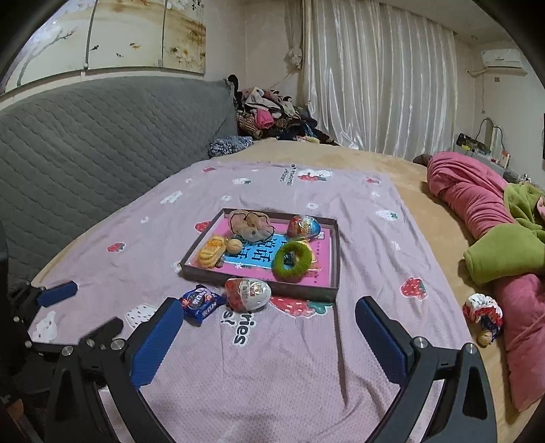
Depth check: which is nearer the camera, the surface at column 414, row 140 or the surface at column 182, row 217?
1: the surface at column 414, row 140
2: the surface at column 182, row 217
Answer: 2
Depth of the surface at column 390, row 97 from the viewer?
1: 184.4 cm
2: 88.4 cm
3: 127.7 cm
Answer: 1
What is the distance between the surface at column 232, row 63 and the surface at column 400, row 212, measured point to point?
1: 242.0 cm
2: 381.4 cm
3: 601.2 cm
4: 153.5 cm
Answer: 1
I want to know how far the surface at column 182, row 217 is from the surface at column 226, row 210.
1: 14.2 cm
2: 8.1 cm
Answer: 1
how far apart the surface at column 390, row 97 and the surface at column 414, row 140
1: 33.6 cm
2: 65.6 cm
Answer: 2
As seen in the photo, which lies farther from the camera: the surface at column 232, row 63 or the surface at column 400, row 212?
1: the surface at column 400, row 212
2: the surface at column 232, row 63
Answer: 2
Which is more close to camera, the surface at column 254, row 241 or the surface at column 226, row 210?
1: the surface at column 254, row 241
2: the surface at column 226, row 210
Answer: 1
